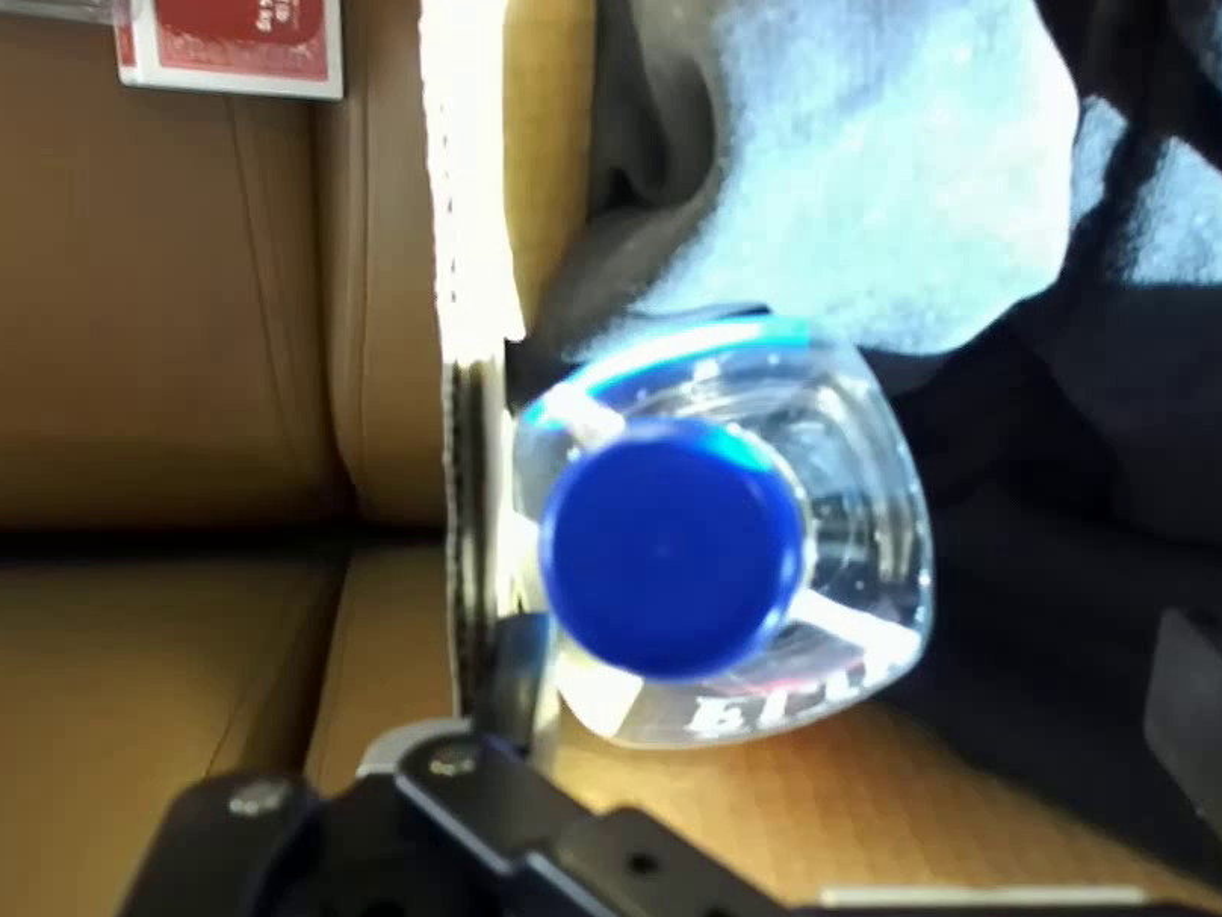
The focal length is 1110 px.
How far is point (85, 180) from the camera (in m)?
0.359
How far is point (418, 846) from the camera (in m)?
0.111
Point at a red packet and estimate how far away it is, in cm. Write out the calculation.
Position in the image: (253, 47)
Endpoints: (118, 49), (341, 49)
Size in pixels = 341 - 118 = 223 px
Actual size ~ 6.6 cm
Distance = focal length * actual size / size in pixels = 1110 * 6.6 / 223 = 32.9 cm
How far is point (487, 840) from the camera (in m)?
0.101
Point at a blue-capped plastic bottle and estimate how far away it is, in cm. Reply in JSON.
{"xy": [716, 534], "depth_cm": 13.7}
